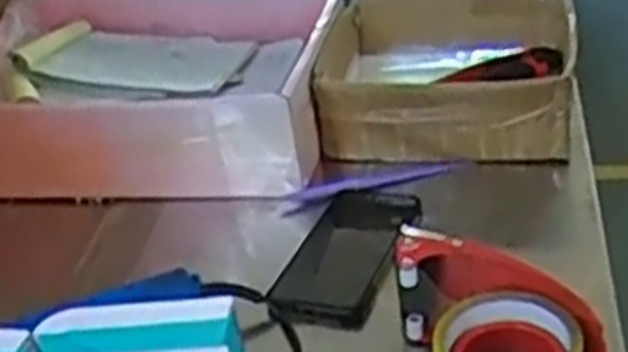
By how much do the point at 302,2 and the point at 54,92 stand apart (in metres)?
0.26

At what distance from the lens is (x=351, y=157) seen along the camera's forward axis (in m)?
0.94

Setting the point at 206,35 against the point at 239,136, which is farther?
the point at 206,35

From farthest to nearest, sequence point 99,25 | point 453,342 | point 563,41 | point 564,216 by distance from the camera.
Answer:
point 99,25, point 563,41, point 564,216, point 453,342

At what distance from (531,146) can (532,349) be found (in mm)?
288

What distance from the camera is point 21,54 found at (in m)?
0.99

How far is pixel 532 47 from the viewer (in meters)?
1.03

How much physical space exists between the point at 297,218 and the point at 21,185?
10.06 inches

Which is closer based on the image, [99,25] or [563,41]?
[563,41]

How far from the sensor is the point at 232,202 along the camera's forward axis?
0.92 meters

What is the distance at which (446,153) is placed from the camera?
36.97 inches

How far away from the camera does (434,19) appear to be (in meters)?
1.05

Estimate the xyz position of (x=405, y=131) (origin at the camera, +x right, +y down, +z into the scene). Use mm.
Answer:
(81, -39, 922)

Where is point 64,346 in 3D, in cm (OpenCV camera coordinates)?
(-14.5, 10.0, 62.0)

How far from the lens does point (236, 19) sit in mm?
1092

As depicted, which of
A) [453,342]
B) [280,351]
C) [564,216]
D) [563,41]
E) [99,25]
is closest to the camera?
[453,342]

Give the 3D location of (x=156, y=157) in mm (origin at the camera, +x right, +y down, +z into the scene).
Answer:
(-138, -16, 935)

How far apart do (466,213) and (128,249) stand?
0.29m

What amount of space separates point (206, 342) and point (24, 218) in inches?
16.75

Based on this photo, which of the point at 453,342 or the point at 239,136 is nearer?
the point at 453,342

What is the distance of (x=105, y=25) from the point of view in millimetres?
1112

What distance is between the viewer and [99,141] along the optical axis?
0.94 m

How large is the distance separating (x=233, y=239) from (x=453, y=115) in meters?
0.21
